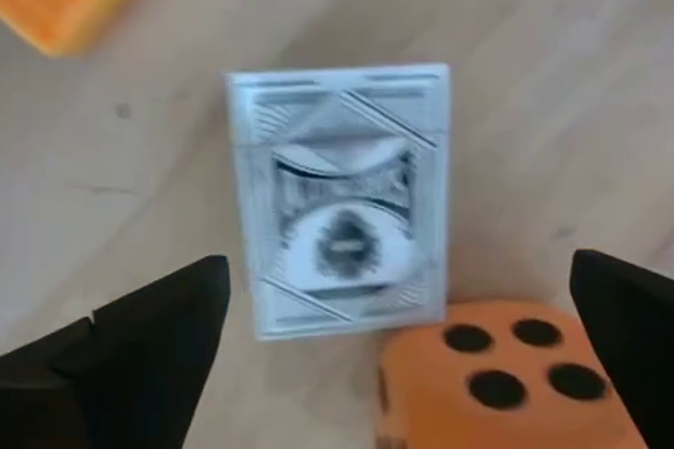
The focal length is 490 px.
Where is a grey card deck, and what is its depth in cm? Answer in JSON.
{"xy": [340, 198], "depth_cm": 15.2}
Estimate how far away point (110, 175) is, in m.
0.159
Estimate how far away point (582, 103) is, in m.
0.172
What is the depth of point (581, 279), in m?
0.102
